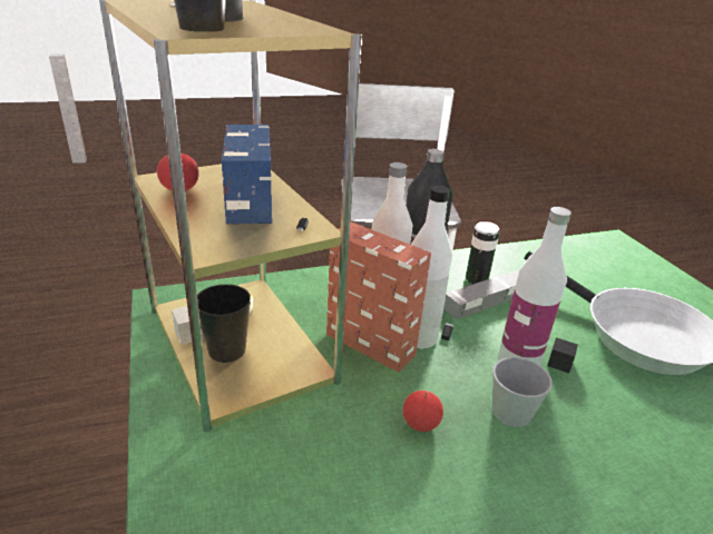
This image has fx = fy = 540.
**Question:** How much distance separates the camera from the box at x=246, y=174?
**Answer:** Roughly 739 millimetres from the viewpoint.

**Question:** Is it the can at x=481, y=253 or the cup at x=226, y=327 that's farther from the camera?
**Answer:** The can sits farther back.

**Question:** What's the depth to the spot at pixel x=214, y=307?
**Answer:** The camera is 929 millimetres from the spot at pixel x=214, y=307.

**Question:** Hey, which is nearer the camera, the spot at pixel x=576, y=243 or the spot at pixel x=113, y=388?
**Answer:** The spot at pixel x=576, y=243 is nearer the lens.

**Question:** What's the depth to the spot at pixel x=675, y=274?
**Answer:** It's 1289 millimetres away.

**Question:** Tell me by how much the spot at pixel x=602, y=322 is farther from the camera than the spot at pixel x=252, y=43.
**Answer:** The gap is 524 millimetres.

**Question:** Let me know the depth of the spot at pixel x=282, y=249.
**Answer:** Looks like 722 millimetres.

